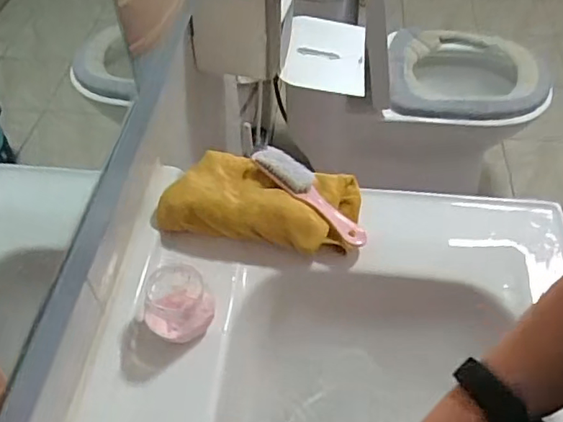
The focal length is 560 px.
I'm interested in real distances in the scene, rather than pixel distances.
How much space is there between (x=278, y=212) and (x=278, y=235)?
26 mm

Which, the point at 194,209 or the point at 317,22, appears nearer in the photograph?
the point at 194,209

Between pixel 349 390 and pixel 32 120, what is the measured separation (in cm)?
158.3

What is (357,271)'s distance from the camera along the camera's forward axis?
23.59 inches

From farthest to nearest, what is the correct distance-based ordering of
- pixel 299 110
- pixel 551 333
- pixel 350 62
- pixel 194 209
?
pixel 299 110, pixel 350 62, pixel 194 209, pixel 551 333

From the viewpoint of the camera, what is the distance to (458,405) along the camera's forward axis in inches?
16.34

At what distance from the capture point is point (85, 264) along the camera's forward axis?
0.590m

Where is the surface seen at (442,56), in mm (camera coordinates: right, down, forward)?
(430, -412, 1486)

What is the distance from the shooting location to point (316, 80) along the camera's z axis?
0.823 metres

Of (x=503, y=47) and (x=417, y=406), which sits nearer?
(x=417, y=406)

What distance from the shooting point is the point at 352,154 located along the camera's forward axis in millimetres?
1409

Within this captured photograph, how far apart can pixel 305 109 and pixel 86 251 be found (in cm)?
77.9

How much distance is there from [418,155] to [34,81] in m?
1.270

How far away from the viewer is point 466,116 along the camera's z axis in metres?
1.332

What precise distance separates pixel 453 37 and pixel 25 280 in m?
1.265

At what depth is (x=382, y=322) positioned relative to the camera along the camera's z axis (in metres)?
0.612

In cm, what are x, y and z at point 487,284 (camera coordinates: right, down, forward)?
(22.1, 7.8, 59.6)

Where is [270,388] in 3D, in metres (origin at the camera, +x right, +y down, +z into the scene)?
(-0.012, 0.195, 0.611)

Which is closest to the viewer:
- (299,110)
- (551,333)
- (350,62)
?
(551,333)

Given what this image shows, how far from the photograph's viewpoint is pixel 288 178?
620mm

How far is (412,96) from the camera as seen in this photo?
1355mm

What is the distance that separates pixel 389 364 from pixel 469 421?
0.680ft
